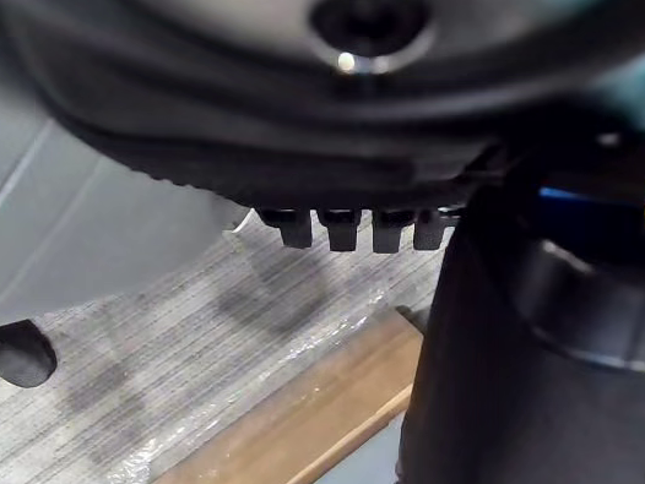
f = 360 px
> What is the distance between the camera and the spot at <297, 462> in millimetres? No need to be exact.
535mm.
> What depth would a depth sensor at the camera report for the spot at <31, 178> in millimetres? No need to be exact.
87mm.
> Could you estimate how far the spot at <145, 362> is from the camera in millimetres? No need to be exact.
651mm.
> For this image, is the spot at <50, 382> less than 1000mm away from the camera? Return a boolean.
True
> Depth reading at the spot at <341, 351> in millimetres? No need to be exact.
675mm.
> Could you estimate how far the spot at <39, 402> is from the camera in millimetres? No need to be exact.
623mm.
